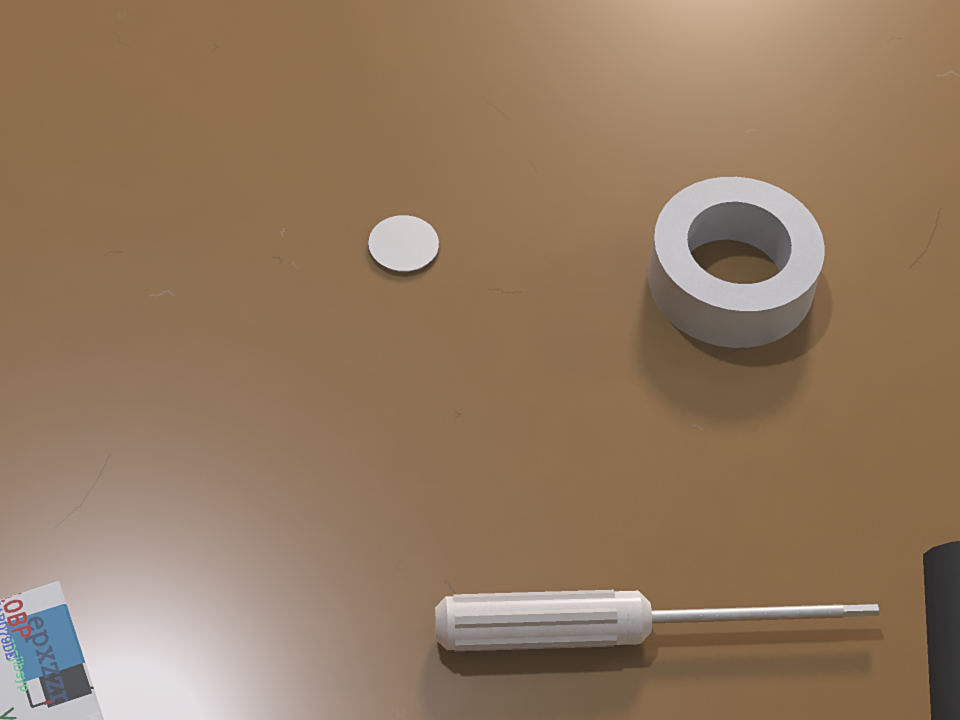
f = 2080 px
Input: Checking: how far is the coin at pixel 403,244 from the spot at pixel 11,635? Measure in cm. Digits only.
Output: 18.3
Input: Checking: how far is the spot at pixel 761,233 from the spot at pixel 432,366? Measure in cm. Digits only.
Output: 11.3
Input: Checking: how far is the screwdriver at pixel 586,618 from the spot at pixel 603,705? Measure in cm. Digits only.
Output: 2.4
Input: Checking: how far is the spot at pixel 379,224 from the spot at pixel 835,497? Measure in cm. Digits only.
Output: 16.6
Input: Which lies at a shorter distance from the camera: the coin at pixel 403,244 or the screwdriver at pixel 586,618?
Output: screwdriver
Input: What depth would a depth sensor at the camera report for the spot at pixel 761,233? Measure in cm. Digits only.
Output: 65.1
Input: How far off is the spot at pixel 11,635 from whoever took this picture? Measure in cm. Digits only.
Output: 53.9
